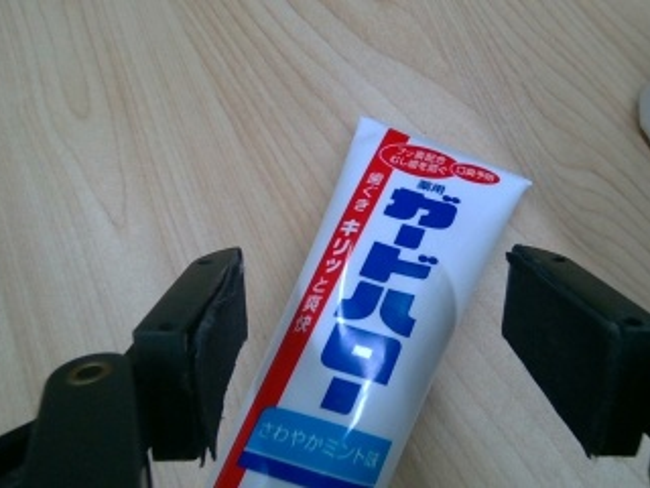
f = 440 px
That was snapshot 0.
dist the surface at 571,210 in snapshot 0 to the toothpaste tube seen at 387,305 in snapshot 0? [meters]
0.085 metres

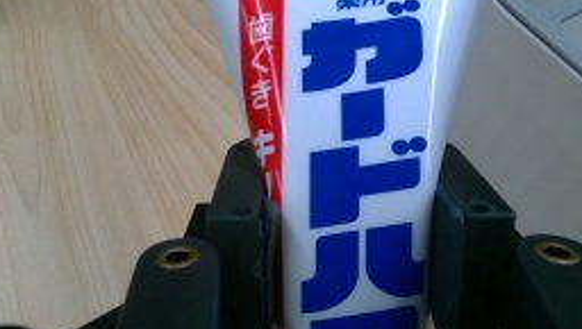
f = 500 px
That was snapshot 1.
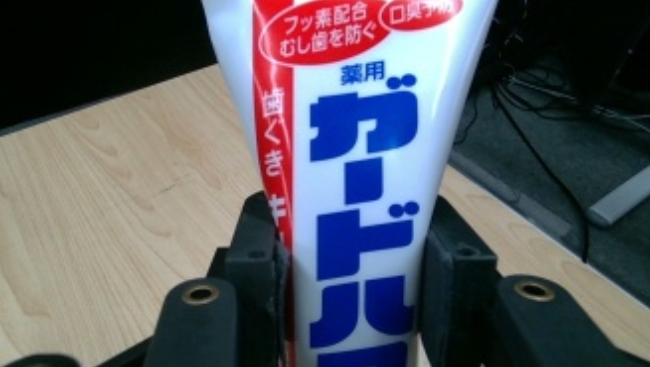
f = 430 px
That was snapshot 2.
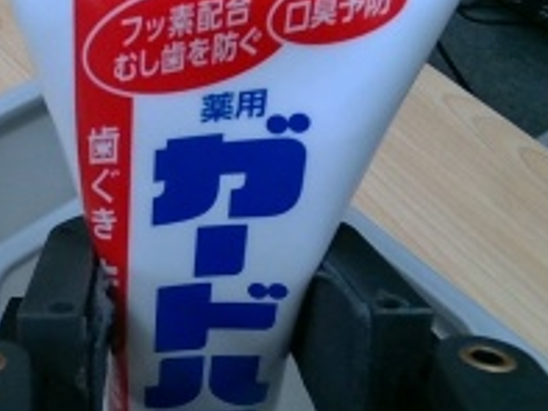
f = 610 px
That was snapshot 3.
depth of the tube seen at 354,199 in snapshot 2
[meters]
0.077 metres

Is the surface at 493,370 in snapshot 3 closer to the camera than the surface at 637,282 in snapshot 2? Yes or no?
yes

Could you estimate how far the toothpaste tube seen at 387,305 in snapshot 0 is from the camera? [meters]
0.115 metres

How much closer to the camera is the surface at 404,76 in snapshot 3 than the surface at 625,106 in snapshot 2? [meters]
1.554 metres

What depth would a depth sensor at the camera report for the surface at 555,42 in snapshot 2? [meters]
1.725 metres

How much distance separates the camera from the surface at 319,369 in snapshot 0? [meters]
0.106 metres

